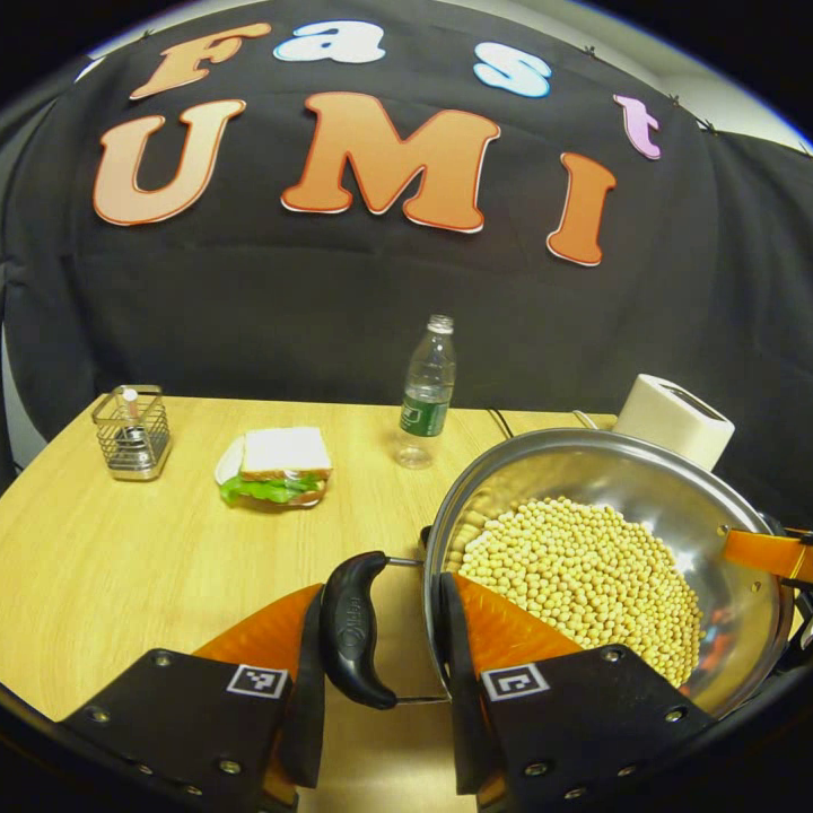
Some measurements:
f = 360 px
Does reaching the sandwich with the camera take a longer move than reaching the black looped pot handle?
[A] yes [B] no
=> A
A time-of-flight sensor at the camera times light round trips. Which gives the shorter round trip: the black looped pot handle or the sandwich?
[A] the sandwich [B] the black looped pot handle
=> B
